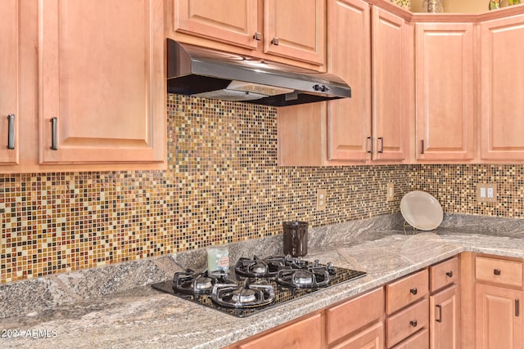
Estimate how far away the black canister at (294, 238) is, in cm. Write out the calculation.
Edge pixels: (295, 220), (295, 257)
Actual size ≈ 19.1 cm
Size in the image = 257 − 220 = 37 px
Focal length ≈ 440 px
Depth = focal length × actual size ÷ size in the image = 440 × 19.1 ÷ 37 = 227.1 cm
